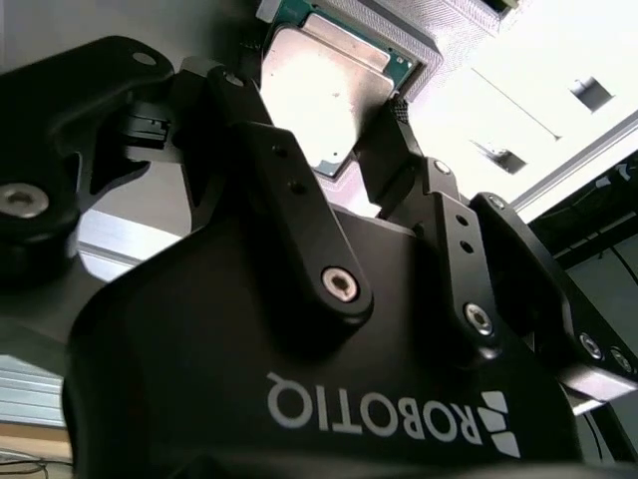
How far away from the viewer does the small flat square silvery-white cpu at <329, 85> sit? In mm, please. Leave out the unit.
145
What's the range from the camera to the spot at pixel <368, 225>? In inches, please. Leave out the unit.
3.9
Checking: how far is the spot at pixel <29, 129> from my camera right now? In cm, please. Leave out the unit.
7.2
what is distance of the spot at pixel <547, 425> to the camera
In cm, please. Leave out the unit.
7.9
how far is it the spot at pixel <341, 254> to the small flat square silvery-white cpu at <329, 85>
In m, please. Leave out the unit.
0.091
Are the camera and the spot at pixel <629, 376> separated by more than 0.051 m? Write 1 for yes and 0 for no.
1
